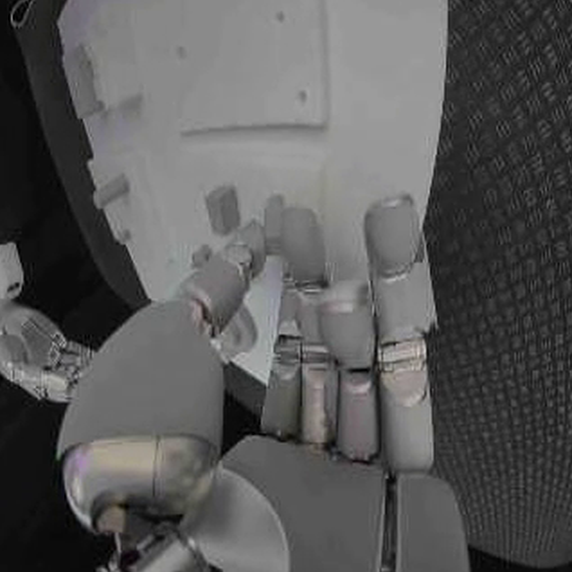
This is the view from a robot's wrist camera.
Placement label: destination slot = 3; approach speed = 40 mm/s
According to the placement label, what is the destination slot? Slot 3
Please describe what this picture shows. A grey robotic hand with jointed fingers reaches over a pale panel bearing small raised parts, with a dark textured surface to the right and part of another robotic hand at the left edge.
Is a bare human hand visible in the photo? No, no bare human hand is visible.
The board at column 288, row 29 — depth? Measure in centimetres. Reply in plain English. That's 8.6 centimetres.
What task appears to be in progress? Handling small parts on a board
